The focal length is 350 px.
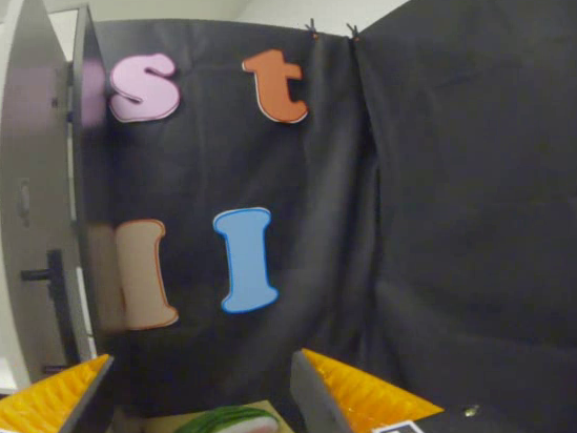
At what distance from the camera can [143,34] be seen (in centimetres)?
77.8

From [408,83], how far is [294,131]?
0.386m

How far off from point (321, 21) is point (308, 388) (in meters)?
1.461

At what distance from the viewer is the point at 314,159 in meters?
0.964

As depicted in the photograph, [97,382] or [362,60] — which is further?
[362,60]

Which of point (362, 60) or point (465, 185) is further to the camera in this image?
point (362, 60)

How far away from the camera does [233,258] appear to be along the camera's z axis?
2.818ft

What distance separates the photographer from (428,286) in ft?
2.794

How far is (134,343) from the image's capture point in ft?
2.442

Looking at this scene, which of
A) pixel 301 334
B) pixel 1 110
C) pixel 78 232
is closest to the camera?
pixel 1 110

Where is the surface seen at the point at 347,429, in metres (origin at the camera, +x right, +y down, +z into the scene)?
(0.023, 0.072, 0.083)

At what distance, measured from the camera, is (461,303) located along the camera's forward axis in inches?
29.59

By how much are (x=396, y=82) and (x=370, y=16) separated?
331mm

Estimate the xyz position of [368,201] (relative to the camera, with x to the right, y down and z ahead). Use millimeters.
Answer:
(245, -51, 1002)

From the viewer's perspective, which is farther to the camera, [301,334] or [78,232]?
[301,334]

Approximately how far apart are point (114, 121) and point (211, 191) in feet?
1.083

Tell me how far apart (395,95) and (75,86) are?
33.71 inches

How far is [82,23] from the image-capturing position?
41.4cm

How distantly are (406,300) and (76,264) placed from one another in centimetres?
84.8

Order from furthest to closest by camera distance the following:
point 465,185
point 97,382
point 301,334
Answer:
point 301,334
point 465,185
point 97,382

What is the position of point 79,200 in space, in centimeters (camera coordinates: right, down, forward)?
(-28.8, -2.7, 40.1)

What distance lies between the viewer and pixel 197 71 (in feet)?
2.737

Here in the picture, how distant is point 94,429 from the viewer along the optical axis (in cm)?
8.4
